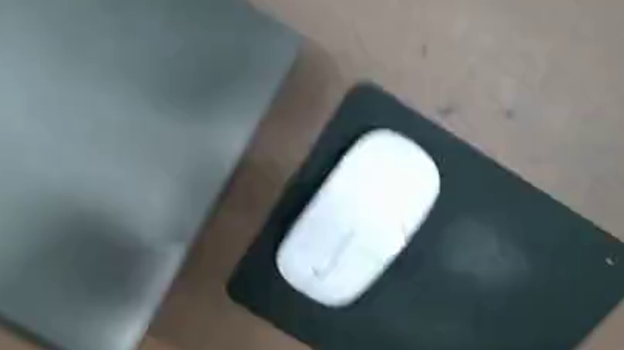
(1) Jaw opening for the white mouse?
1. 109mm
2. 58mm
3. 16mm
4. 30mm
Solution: 2.
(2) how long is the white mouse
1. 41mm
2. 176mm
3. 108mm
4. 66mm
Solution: 3.
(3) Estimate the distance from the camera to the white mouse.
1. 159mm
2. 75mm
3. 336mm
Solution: 3.
